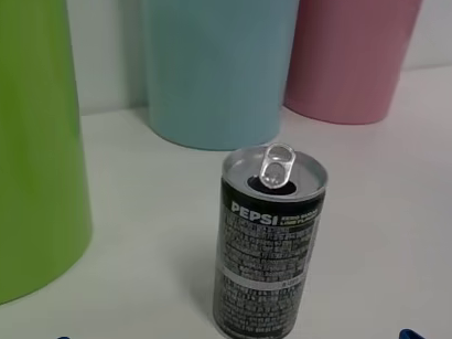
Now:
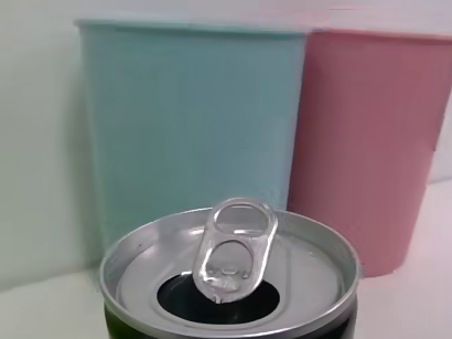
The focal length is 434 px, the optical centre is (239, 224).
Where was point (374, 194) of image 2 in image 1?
[363, 52]
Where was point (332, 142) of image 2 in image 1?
[333, 4]
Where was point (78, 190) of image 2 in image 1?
[126, 37]
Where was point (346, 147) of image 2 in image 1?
[344, 8]
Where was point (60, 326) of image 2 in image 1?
[115, 138]
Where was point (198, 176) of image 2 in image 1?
[228, 11]
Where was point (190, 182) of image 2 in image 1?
[221, 16]
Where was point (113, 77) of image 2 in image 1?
out of view
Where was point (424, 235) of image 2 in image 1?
[408, 104]
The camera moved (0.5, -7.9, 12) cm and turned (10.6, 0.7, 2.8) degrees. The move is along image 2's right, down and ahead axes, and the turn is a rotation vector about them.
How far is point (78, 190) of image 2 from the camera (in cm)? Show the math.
In image 1: (126, 37)
Lens distortion: small
Corrected for the turn = (126, 37) rotated by (-10.6, -0.7, -2.8) degrees = (120, 131)
Shift in y = 131 − 190 = -59 px
Pixels from centre = 131 − 224 = -93 px
Depth = (focal length × move down − pixels from centre × move ahead) / shift = (434 × (-7.9) − (-93) × 12) / (-59) = (-3428.6 − (-1116)) / (-59) = -2312.6 / (-59) = 39.2 cm
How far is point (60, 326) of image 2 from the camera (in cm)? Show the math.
In image 1: (115, 138)
Lens distortion: small
Corrected for the turn = (115, 138) rotated by (-10.6, -0.7, -2.8) degrees = (109, 225)
Shift in y = 225 − 326 = -101 px
Pixels from centre = 225 − 224 = 1 px
Depth = (focal length × move down − pixels from centre × move ahead) / shift = (434 × (-7.9) − 1 × 12) / (-101) = (-3428.6 − 12) / (-101) = -3440.6 / (-101) = 34.1 cm
